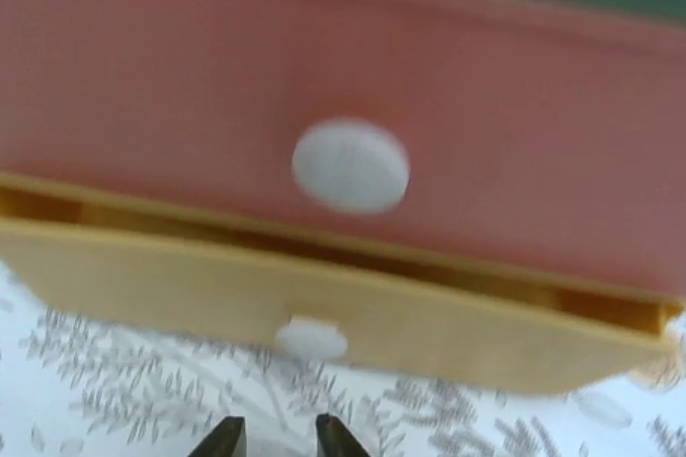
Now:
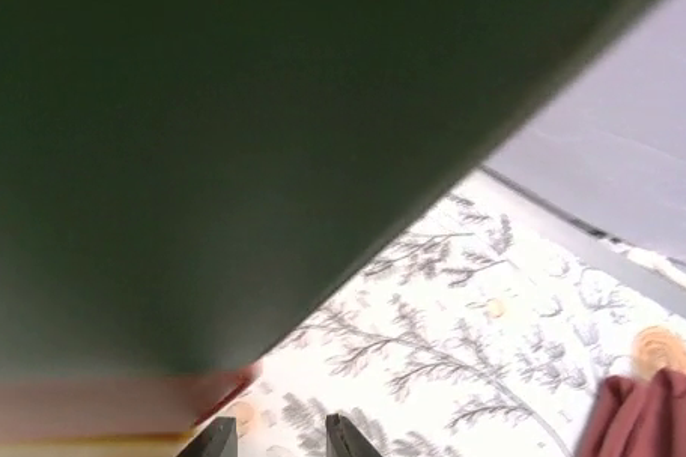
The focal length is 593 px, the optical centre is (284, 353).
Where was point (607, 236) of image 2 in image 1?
out of view
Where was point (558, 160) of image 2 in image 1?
out of view
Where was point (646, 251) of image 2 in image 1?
out of view
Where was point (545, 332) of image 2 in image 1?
out of view
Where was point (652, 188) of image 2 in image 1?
out of view
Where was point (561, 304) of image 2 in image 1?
out of view
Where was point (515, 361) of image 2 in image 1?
out of view
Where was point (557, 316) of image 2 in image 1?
out of view
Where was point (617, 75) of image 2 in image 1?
out of view
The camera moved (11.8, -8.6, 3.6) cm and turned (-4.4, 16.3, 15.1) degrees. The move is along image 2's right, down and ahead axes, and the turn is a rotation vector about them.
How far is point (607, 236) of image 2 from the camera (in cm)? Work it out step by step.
Same point in image 1: out of view, so can't triangulate
Depth by eye ≈ 32.6 cm
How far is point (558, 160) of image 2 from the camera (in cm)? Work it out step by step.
Same point in image 1: out of view, so can't triangulate
Depth by eye ≈ 29.5 cm
